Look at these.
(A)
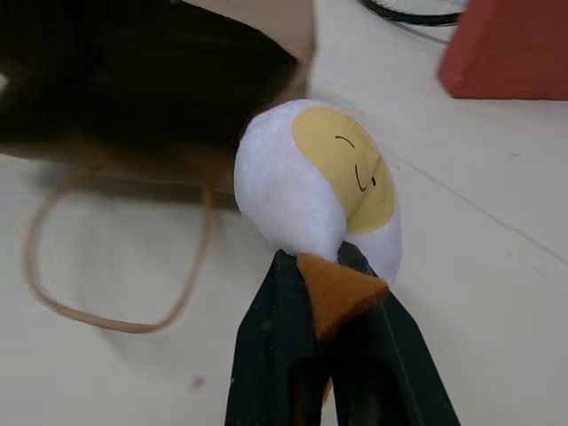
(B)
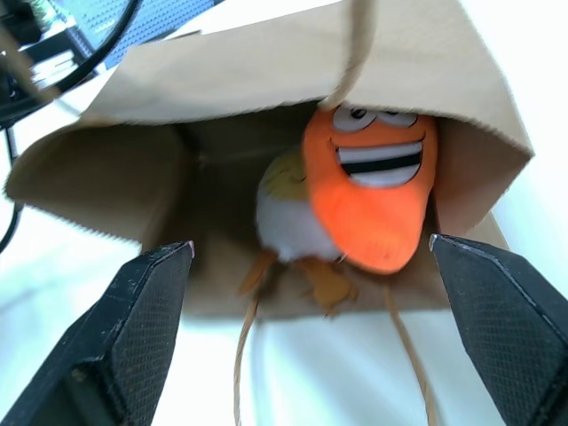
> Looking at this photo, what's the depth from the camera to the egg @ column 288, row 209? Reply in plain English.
Along the camera's viewing axis, the egg @ column 288, row 209 is 18.2 centimeters out.
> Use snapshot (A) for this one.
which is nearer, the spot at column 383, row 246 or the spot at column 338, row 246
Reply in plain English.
Looking at the spot at column 383, row 246 and the spot at column 338, row 246, the camera sits closer to the spot at column 338, row 246.
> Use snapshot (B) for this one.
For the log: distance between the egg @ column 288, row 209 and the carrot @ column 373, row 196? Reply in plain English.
From the egg @ column 288, row 209 to the carrot @ column 373, row 196 it is 4.9 centimeters.
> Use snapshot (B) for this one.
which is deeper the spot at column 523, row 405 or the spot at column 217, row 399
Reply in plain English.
Of the spot at column 523, row 405 and the spot at column 217, row 399, the more remote from the camera is the spot at column 217, row 399.
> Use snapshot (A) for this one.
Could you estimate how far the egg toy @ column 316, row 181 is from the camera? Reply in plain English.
The egg toy @ column 316, row 181 has a depth from the camera of 8.9 centimeters.
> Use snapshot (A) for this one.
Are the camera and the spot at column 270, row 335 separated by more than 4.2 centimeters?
Yes
